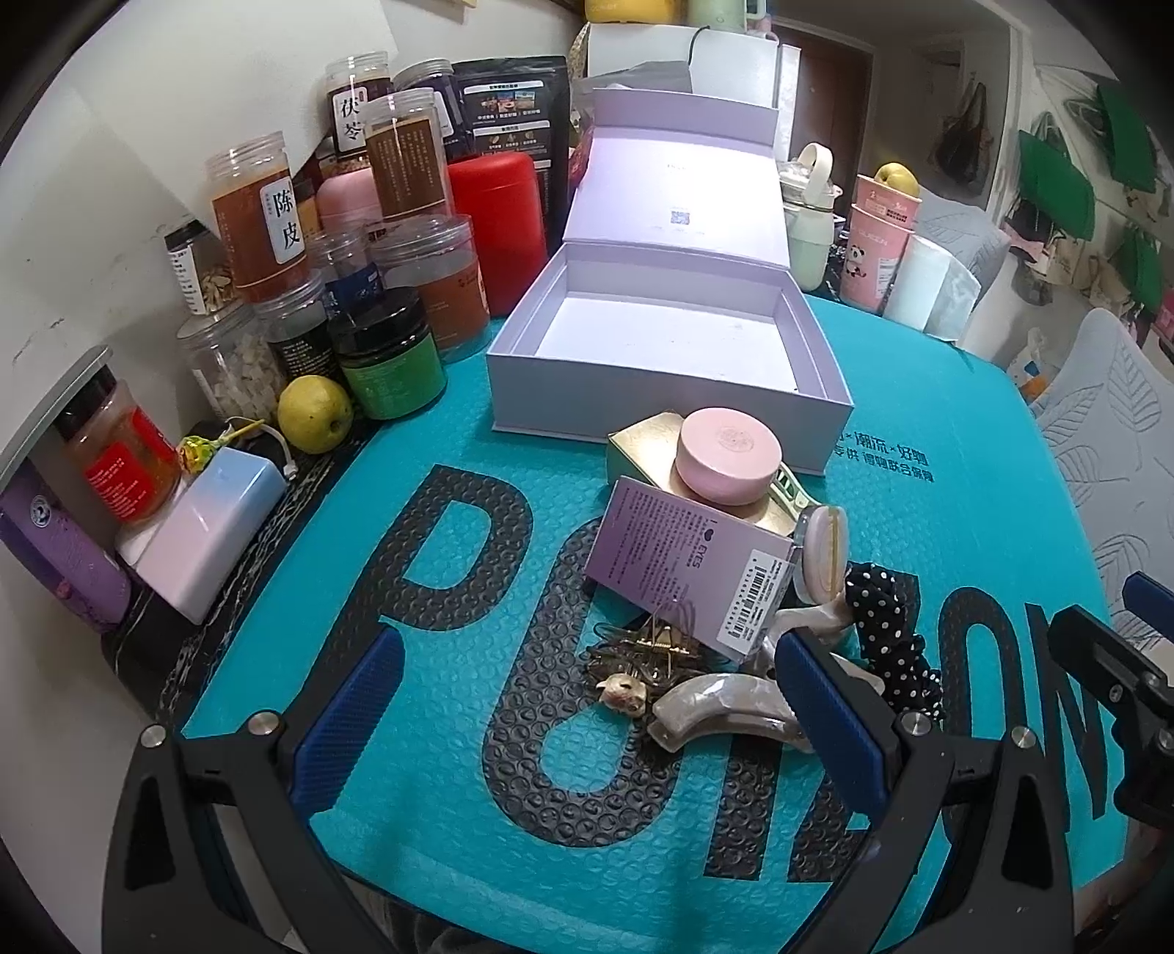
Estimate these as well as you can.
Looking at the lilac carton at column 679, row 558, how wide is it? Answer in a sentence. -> The lilac carton at column 679, row 558 is roughly 4.9 cm across.
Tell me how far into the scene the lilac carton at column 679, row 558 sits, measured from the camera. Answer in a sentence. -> The z-distance from the camera to the lilac carton at column 679, row 558 is 18.1 cm.
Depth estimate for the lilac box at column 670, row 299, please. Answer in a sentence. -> Judging by eye, the lilac box at column 670, row 299 is 41.6 cm from the camera.
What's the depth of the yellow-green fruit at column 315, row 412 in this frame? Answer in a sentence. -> The yellow-green fruit at column 315, row 412 appears at a camera distance of 25.8 cm.
